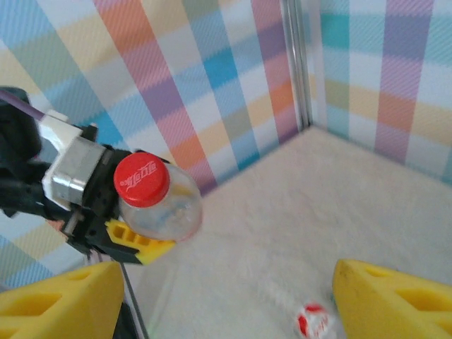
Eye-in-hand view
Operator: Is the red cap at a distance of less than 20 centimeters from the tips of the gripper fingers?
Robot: yes
